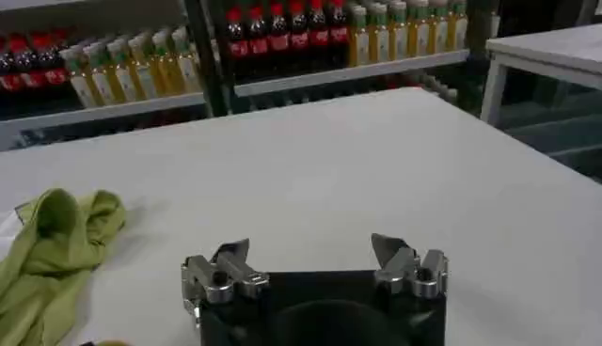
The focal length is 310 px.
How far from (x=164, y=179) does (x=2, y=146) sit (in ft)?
4.352

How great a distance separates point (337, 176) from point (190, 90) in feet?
2.907

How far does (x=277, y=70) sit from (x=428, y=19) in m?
0.574

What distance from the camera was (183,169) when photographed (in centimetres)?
47.5

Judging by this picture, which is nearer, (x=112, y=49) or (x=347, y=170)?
(x=347, y=170)

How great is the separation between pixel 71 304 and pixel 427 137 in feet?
1.577

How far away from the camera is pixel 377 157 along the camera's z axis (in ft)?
1.461

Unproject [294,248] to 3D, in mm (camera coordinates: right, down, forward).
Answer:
(-10, 68, 307)

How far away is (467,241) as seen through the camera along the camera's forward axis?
11.50 inches

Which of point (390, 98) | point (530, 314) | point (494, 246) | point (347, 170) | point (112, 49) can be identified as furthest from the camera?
point (112, 49)

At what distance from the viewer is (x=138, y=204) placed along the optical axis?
40.4 cm

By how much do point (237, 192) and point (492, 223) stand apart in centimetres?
29.2

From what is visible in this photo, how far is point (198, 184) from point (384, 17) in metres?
0.964

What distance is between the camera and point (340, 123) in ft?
1.850

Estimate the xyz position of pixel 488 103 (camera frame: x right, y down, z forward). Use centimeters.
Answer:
(63.3, -25.8, 106.4)

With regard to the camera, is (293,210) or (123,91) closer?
(293,210)

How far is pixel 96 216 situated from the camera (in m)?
0.358

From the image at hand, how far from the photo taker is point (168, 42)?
3.493 feet

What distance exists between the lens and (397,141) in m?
0.483

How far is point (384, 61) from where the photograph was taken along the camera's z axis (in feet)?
3.795

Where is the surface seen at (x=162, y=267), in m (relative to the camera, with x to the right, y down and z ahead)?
(-0.140, 0.087, 0.304)

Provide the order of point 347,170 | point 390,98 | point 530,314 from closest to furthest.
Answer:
point 530,314 < point 347,170 < point 390,98

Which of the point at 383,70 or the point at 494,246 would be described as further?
the point at 383,70
